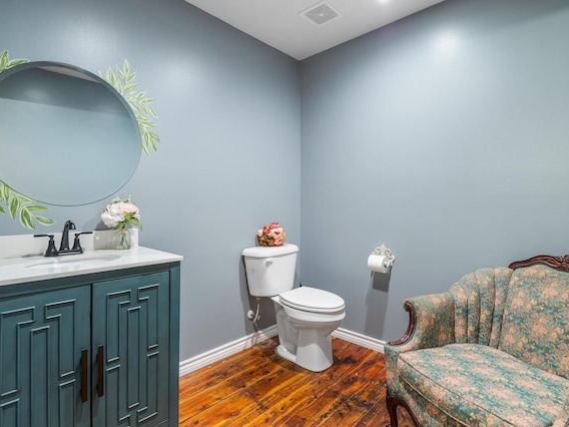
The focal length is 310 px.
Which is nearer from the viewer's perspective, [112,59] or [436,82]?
[112,59]

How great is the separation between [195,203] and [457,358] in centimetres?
178

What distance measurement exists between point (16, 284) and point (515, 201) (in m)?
2.44

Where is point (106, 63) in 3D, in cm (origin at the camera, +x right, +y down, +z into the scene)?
(-102, -86, 176)

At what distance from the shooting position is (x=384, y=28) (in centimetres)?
235

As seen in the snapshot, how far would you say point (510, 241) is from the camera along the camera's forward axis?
72.5 inches

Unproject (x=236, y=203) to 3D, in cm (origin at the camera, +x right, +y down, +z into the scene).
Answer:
(-37, -7, 242)

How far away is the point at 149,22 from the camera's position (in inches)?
75.8

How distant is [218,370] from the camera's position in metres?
2.15

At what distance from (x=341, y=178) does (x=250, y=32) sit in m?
1.38

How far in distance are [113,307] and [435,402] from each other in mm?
1389

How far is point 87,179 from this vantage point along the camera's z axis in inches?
68.7

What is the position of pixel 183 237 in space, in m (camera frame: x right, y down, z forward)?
(-0.69, 0.16, 2.10)

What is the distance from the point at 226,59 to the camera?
2.33 metres

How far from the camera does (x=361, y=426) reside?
5.26ft

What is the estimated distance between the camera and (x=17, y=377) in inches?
42.9

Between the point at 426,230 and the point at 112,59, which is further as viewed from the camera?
the point at 426,230

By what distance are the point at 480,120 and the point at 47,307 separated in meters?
2.44

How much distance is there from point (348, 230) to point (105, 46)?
2.07 metres

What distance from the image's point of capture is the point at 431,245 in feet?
7.06

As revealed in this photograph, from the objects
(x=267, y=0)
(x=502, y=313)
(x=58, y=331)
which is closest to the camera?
(x=58, y=331)

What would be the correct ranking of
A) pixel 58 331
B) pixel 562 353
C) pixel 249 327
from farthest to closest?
pixel 249 327 > pixel 562 353 > pixel 58 331

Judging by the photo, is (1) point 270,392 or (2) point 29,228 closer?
(2) point 29,228
